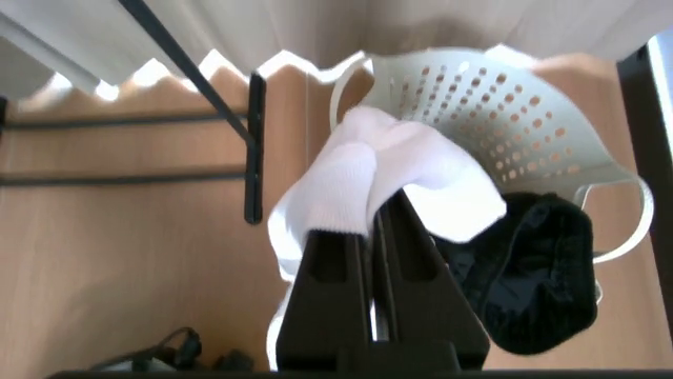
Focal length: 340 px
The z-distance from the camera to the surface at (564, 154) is 0.601 m.
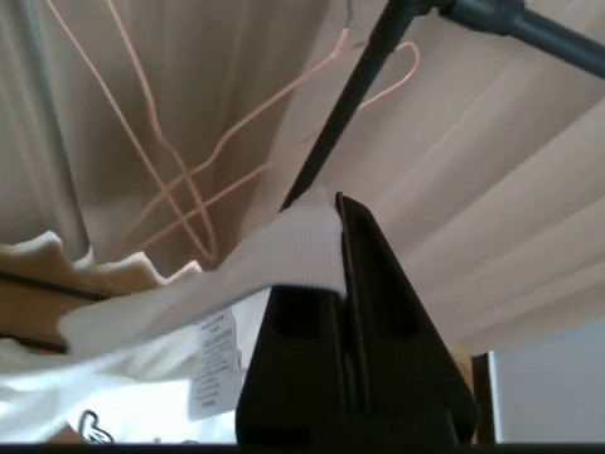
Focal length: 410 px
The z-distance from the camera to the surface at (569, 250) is 0.893 m.
